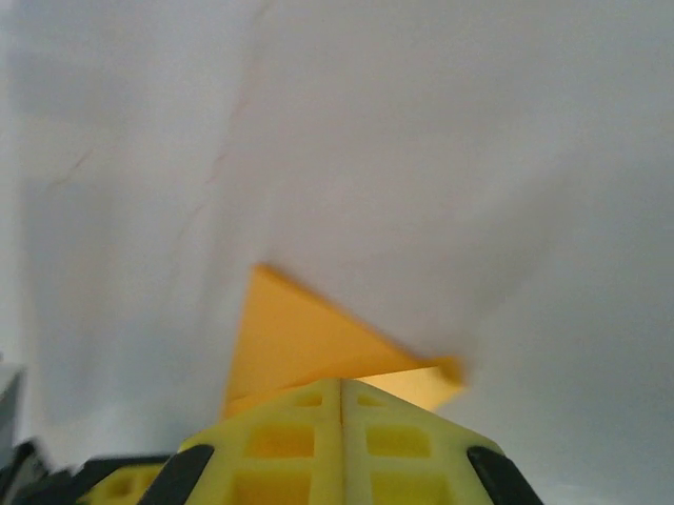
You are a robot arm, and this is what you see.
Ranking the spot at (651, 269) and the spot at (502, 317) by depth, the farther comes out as the spot at (502, 317).
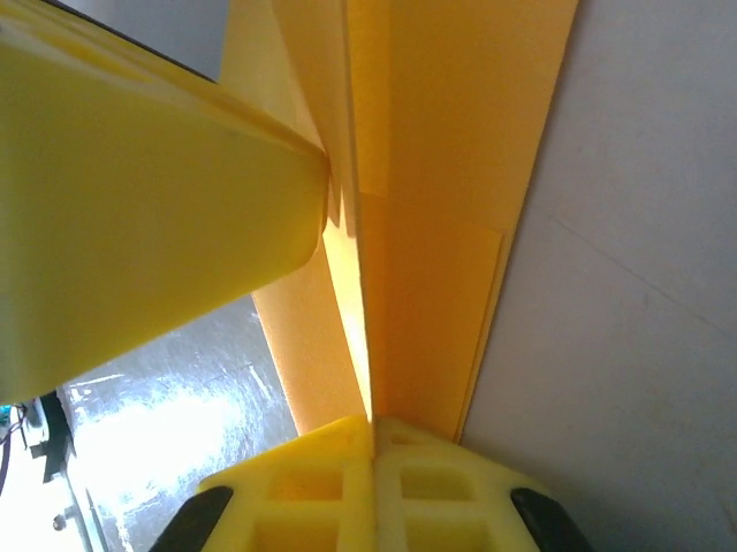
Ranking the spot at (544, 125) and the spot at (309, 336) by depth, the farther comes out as the spot at (309, 336).
